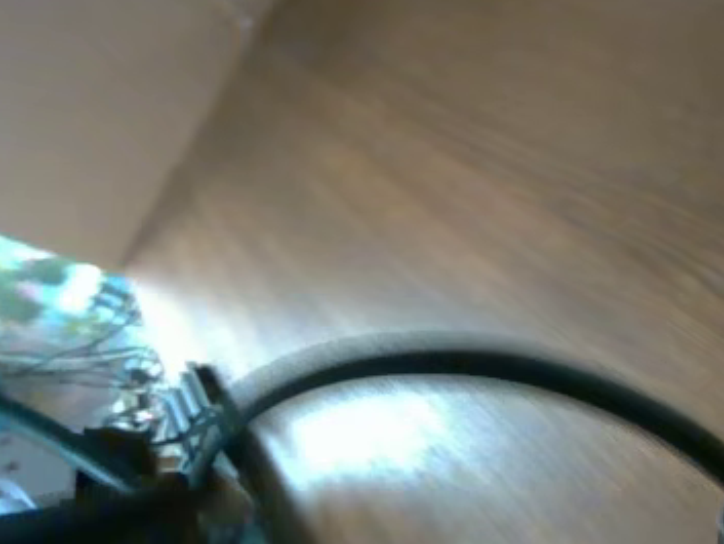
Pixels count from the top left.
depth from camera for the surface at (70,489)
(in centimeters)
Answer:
46.3 cm
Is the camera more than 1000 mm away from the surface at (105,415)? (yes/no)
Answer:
yes
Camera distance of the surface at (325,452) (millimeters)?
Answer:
539 mm
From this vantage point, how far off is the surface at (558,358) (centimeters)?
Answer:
40.1 cm
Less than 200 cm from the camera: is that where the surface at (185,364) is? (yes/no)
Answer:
yes
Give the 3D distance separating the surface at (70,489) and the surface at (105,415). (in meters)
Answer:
2.410 m
